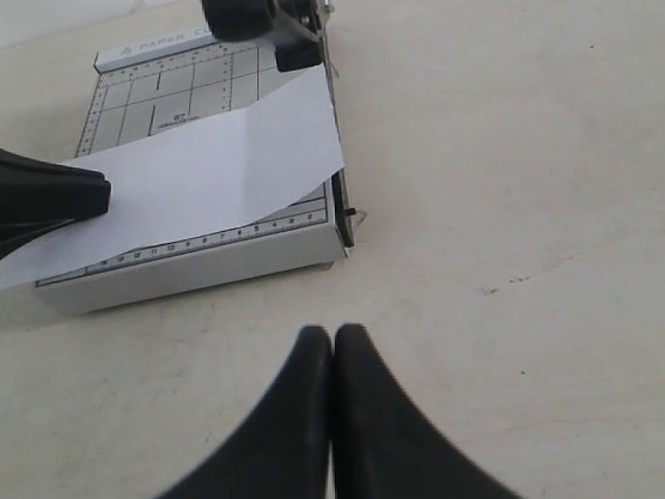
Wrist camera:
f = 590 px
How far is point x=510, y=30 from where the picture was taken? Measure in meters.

0.425 meters

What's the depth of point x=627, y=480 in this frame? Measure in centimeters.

24.7 centimeters

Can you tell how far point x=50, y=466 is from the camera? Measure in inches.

12.4 inches

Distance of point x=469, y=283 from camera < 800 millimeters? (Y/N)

Y

